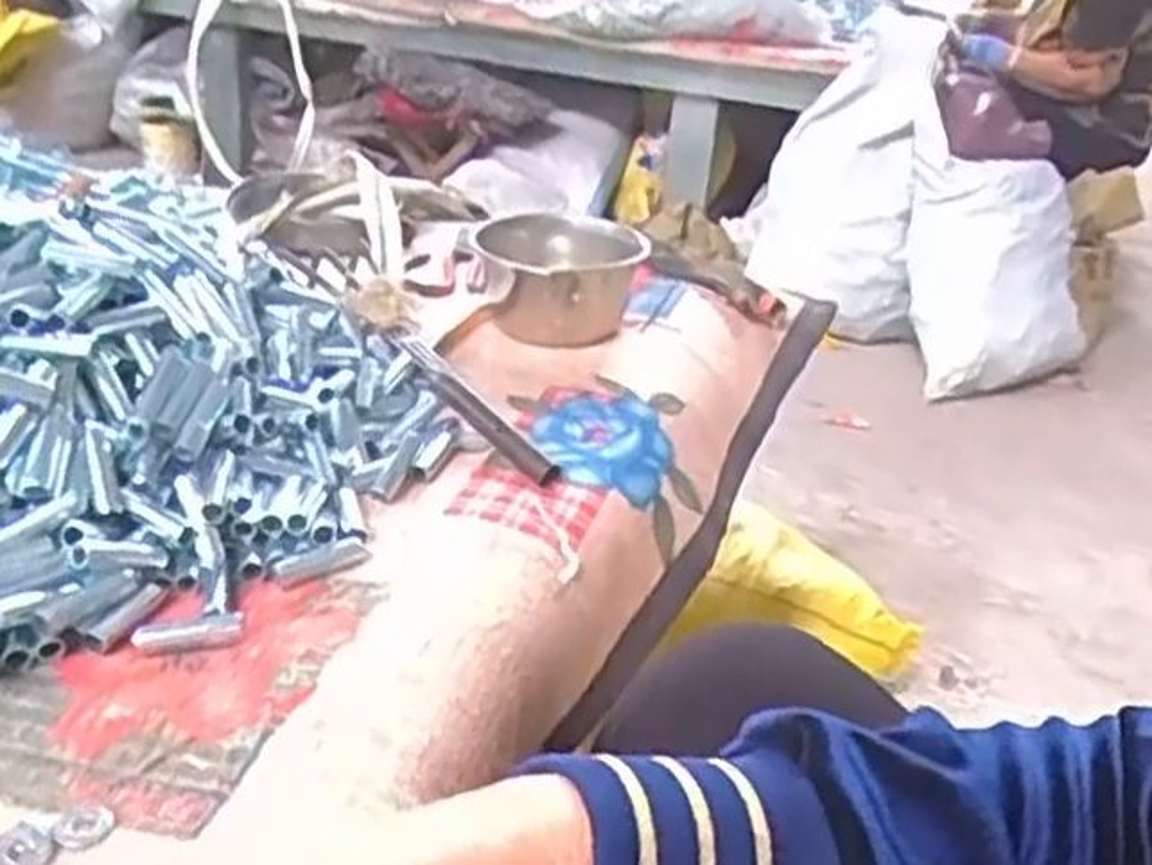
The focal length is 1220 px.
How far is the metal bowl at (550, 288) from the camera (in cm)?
86.4
